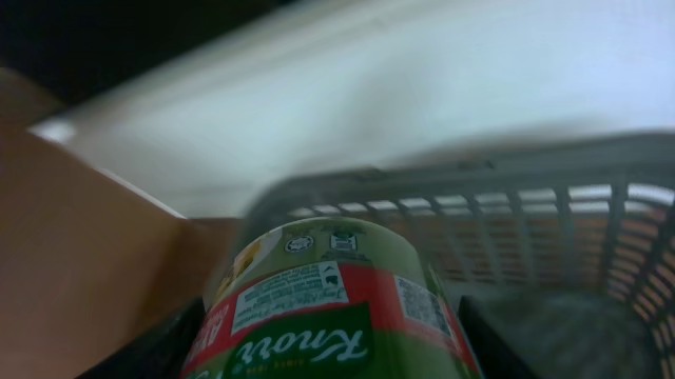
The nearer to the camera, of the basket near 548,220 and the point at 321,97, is the basket near 548,220.
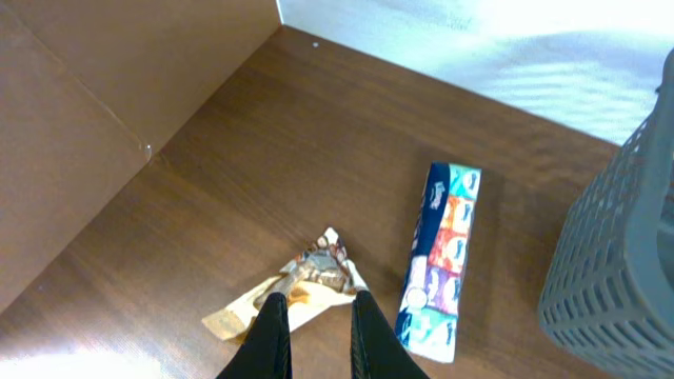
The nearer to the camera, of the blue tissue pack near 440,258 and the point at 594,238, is the point at 594,238.
